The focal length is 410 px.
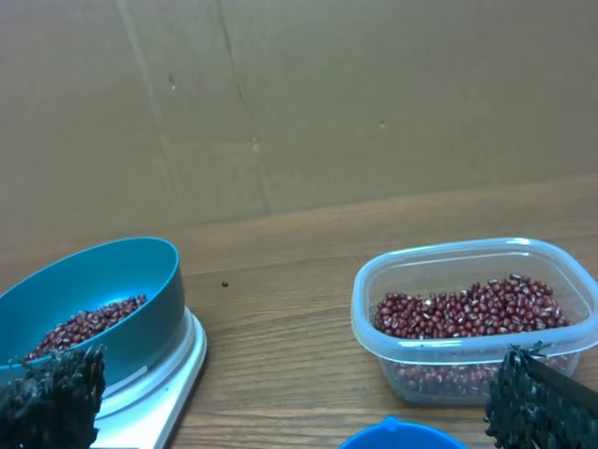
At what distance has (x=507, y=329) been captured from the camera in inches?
10.97

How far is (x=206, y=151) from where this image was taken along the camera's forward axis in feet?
2.040

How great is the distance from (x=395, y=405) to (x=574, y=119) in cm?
46.9

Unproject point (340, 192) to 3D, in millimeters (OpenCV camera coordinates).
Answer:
(65, -49, 622)

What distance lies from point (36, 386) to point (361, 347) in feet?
0.994

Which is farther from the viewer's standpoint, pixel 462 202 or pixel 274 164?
pixel 274 164

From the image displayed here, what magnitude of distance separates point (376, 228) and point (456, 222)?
99 mm

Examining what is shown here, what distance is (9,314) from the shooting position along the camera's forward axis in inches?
13.75

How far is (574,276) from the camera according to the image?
27.0 centimetres

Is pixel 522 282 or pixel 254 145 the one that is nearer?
pixel 522 282

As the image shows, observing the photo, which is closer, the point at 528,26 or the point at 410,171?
the point at 528,26

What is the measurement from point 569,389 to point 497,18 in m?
0.545

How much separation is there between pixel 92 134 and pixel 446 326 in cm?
58.9

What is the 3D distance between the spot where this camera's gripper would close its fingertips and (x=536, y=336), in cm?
19.0

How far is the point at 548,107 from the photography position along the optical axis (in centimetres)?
52.9

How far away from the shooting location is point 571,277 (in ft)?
0.904

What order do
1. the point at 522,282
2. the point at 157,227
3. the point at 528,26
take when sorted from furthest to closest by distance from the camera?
the point at 157,227 > the point at 528,26 > the point at 522,282

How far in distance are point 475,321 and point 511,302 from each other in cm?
3.4

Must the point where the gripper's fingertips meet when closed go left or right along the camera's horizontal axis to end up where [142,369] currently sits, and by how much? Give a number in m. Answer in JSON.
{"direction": "left", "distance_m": 0.118}

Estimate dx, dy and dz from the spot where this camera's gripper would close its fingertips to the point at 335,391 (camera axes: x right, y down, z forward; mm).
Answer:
(28, 94, 218)

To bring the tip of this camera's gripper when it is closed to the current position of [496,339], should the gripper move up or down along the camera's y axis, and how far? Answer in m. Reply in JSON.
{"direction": "down", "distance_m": 0.032}

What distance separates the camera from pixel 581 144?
21.35 inches

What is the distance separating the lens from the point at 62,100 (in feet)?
2.015

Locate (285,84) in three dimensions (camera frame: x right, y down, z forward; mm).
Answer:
(-18, -196, 564)

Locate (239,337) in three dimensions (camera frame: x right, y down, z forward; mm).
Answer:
(-57, 110, 394)

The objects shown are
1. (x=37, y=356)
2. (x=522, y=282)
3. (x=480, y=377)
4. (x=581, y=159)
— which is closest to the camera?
(x=480, y=377)

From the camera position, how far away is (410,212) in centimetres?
55.0
